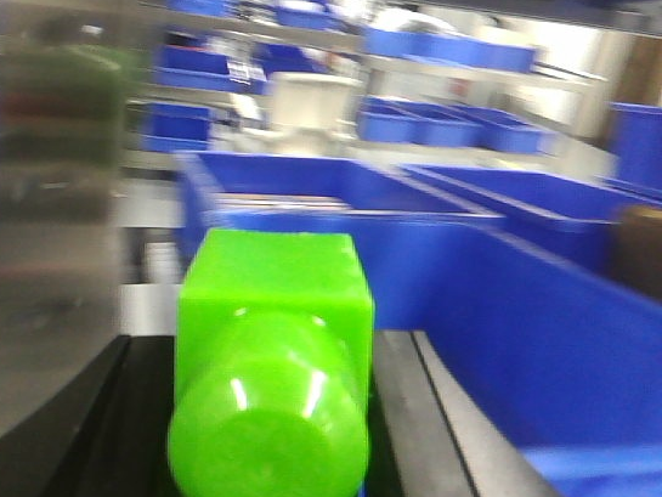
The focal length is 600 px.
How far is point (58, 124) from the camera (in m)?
0.236
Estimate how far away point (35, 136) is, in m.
0.237
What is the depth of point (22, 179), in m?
0.240
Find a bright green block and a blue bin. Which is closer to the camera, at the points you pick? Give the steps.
Bright green block: at (270, 362), depth: about 8.7 cm
Blue bin: at (493, 300), depth: about 69.5 cm
Depths: 8.7 < 69.5
Closer: bright green block
